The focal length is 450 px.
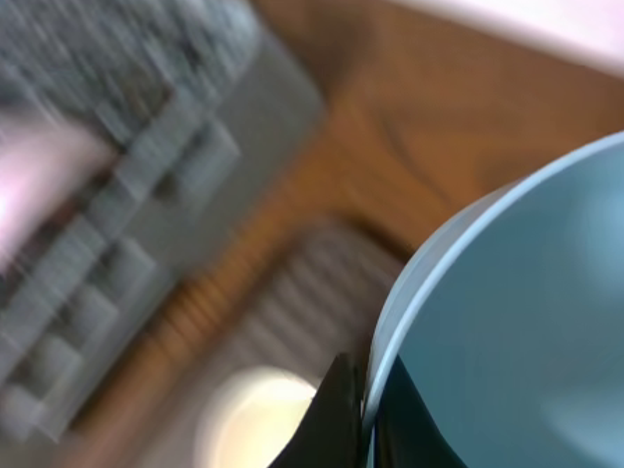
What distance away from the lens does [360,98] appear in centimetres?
35.4

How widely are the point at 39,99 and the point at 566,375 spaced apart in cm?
52.2

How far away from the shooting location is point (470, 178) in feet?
0.987

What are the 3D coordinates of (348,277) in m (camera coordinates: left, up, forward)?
(-0.027, -0.030, 0.315)

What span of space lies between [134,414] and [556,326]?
32.8 cm

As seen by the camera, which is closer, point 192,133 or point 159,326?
point 192,133

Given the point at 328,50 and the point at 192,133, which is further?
the point at 328,50

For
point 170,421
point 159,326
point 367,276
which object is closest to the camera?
point 367,276

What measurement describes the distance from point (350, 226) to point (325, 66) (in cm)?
14.5

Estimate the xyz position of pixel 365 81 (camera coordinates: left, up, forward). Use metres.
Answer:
(-0.043, 0.122, 0.356)

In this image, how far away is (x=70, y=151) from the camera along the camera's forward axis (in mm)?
314

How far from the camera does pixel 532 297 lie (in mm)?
113

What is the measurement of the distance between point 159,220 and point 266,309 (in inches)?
3.79

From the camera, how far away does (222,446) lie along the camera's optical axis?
1.046 ft

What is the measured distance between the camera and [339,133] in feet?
1.158

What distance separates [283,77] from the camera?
312 mm

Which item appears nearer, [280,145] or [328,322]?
[328,322]

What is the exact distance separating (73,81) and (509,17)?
405mm

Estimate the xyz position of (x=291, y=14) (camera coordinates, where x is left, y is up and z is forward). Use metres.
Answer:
(0.017, 0.198, 0.407)

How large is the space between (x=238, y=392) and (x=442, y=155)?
22.0 cm

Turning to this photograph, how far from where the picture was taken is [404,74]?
0.344 meters

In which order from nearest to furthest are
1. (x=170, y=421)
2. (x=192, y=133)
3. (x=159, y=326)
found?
(x=192, y=133) < (x=170, y=421) < (x=159, y=326)

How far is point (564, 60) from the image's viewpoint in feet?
0.969
